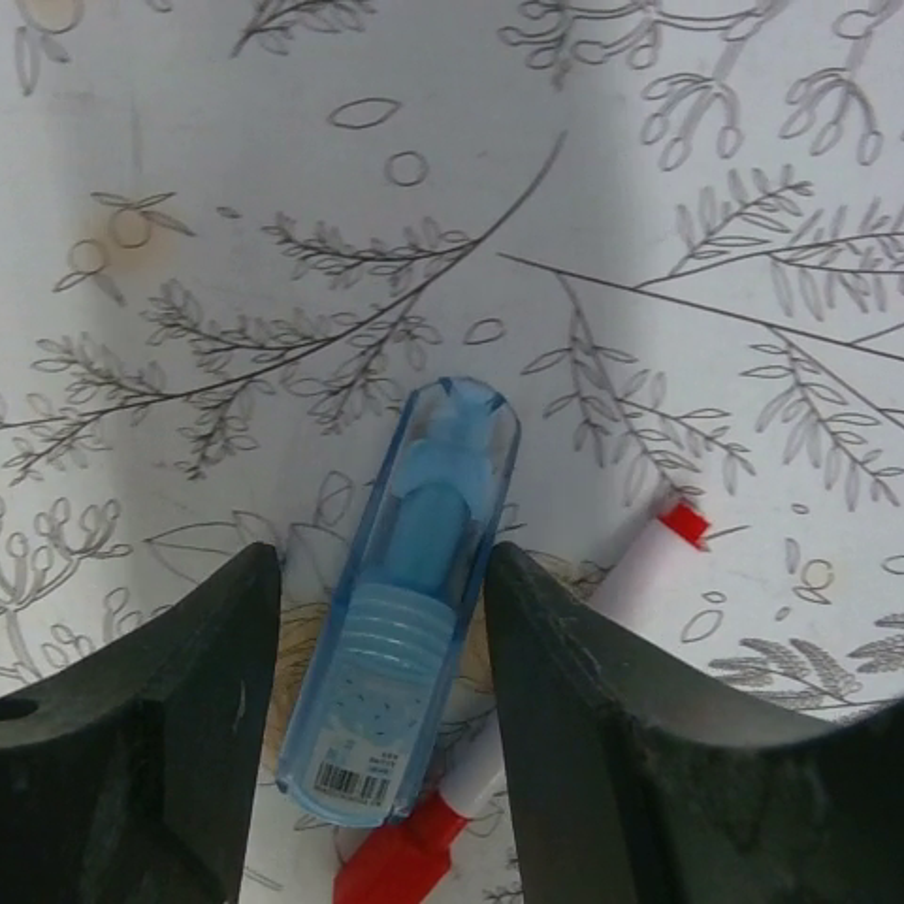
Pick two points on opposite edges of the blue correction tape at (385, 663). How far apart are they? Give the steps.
Real size ≈ 8.4 cm
Edge pixels: (333, 823), (473, 381)
Size in pixels = √((473 − 333)² + (823 − 381)²) = 464 px
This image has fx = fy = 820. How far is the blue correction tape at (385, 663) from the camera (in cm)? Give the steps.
Depth = focal length × real size / size in pixels = 820 × 8.4 / 464 = 14.8 cm
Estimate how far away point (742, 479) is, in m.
0.149
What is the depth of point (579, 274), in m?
0.140
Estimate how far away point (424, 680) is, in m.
0.143
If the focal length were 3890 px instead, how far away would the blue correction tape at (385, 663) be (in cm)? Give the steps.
Depth = focal length × real size / size in pixels = 3890 × 8.4 / 464 = 70.4 cm
